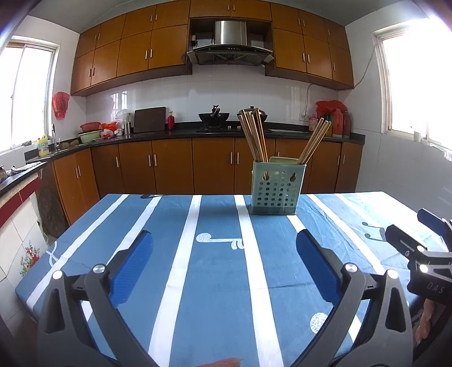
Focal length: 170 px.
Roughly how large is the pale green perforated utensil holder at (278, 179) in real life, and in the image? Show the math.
Real size ≈ 15.3 cm
Edge pixels: (275, 214), (280, 157)
Size in the image = sqrt((280 - 275)^2 + (214 - 157)^2) = 57 px
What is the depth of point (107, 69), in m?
1.27
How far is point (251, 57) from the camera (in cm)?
145.3
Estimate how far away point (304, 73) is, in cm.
144.2
